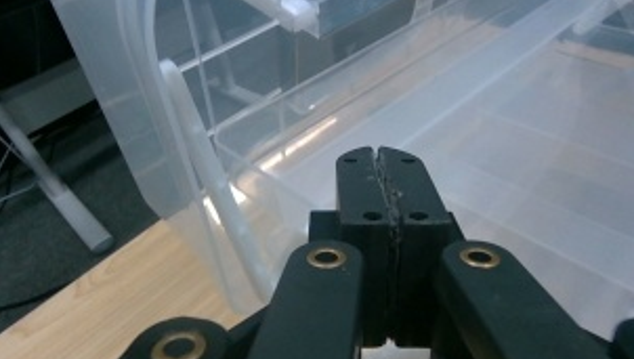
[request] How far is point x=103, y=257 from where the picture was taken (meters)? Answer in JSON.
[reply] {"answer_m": 1.366}
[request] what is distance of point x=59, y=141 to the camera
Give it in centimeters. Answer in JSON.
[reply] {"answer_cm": 189.7}
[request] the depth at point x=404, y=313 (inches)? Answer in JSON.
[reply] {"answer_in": 3.5}
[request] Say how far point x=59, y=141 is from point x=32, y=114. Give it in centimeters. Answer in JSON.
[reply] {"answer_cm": 45.9}
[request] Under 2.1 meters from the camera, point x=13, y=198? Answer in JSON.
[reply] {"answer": true}
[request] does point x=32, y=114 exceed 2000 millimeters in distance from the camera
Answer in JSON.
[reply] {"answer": false}
